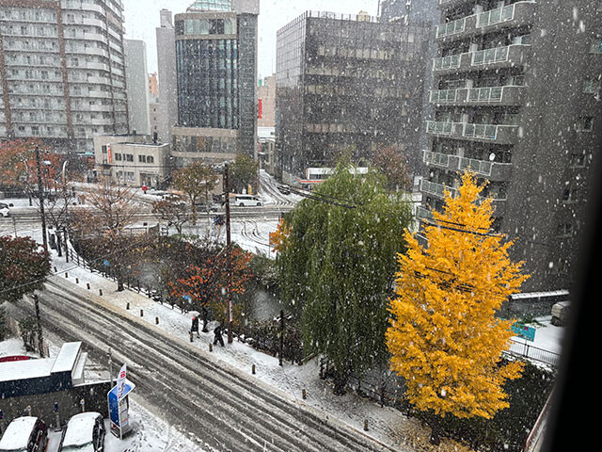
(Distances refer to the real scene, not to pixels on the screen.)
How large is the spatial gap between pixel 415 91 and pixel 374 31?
1050 cm

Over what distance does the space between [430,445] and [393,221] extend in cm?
839

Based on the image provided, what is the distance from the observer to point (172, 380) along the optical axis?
18.5 m

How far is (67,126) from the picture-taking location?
6494 centimetres

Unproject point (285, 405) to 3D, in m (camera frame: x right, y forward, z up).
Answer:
(-0.63, 17.19, -7.25)

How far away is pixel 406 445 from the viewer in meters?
15.3

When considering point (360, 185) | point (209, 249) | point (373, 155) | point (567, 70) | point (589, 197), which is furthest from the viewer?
point (373, 155)

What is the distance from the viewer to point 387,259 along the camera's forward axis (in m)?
17.0

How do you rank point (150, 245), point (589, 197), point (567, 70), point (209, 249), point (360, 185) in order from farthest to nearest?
point (150, 245), point (209, 249), point (567, 70), point (360, 185), point (589, 197)

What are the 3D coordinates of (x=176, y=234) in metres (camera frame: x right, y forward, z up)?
(-11.29, 38.47, -0.72)

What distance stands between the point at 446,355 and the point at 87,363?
51.7ft

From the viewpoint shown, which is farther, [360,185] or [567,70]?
[567,70]

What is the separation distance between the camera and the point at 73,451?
44.2 feet

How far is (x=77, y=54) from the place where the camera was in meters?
63.5

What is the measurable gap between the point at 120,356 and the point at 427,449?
1408cm

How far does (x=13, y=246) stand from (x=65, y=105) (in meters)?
50.4

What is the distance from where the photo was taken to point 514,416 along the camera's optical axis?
57.3 ft

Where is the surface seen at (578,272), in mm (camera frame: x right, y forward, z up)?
(907, 1391, -153)

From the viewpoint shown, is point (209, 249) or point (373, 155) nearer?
point (209, 249)

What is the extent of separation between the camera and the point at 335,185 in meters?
18.8

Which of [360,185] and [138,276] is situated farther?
[138,276]

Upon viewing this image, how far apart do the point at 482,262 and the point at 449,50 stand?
1961 cm

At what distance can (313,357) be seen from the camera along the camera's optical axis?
813 inches
